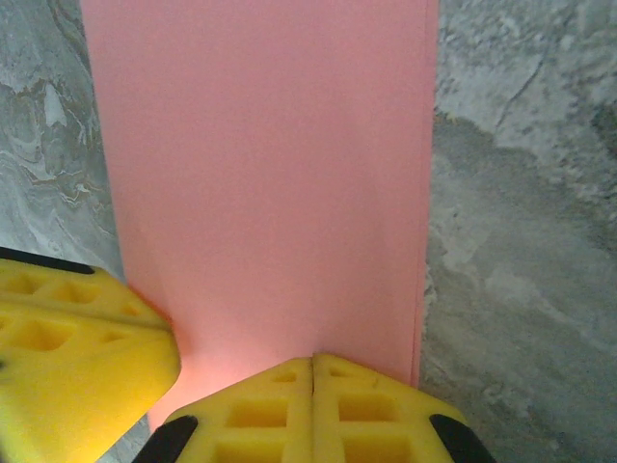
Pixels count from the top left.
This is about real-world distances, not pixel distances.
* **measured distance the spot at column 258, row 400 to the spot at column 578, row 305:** 57 millimetres.
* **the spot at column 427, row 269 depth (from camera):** 72 millimetres.
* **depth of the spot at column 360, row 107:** 74 millimetres.
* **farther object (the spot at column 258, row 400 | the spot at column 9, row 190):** The spot at column 9, row 190.
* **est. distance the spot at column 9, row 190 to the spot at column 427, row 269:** 251 millimetres.
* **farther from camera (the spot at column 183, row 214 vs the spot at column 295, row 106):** The spot at column 183, row 214.
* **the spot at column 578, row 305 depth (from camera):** 58 millimetres.
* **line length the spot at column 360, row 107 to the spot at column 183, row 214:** 67 millimetres.
